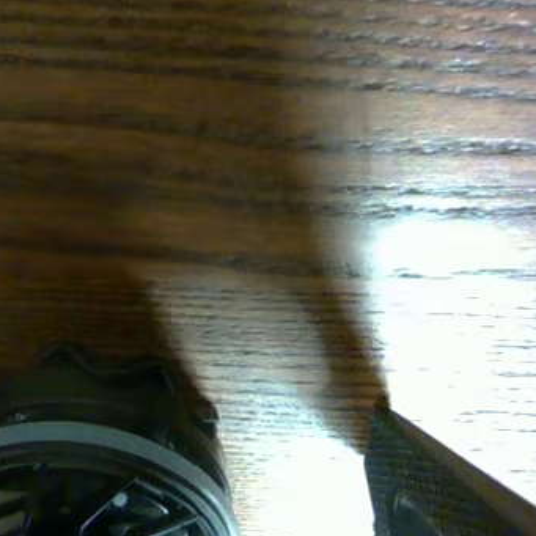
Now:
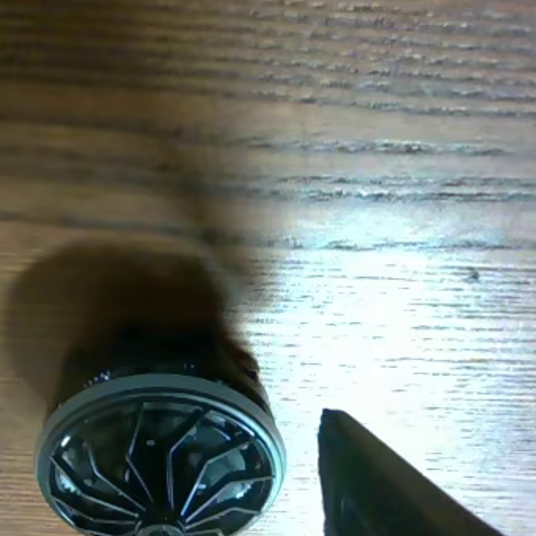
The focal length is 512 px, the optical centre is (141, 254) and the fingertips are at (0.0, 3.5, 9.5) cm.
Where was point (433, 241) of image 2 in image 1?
[529, 267]
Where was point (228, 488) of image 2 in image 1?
out of view
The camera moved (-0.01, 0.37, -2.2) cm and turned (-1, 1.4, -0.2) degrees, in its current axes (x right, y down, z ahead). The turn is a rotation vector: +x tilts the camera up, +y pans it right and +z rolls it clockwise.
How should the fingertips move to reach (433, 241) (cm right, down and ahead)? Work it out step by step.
Same point in image 1: (529, 267)
Lens distortion: small
Corrected for the turn = (529, 267) rotated by (1, -1.4, 0.2) degrees = (510, 259)
Shift in x = 510 - 433 = 77 px
Pixels from centre = 510 - 141 = 369 px
Depth = (focal length * move right - pixels from centre * move ahead) / shift = (512 * (-0.01) - 369 * (-2.2)) / 77 = (-5.12 - (-811.8)) / 77 = 806.68 / 77 = 10.5 cm
Right of the camera = (x - centre x) * depth / focal length = (433 - 141) * 10.5 / 512 = 6.0 cm
Down from the camera = (y - centre y) * depth / focal length = (241 - 254) * 10.5 / 512 = -0.3 cm
Offset = (right, down, depth) - fingertips = (6.0, -0.3, 10.5) - (0.0, 3.5, 9.5) = (6.0, -3.8, 1.0) cm
Between the fingers? no
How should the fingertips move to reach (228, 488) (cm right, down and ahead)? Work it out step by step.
Same point in image 1: out of view, so can't triangulate
Depth ~ 10.3 cm
Right of the camera = (x - centre x) * depth / focal length = (228 - 141) * 10.3 / 512 = 1.8 cm
Down from the camera = (y - centre y) * depth / focal length = (488 - 254) * 10.3 / 512 = 4.7 cm
Offset = (right, down, depth) - fingertips = (1.8, 4.7, 10.3) - (0.0, 3.5, 9.5) = (1.8, 1.2, 0.8) cm
Between the fingers? maybe
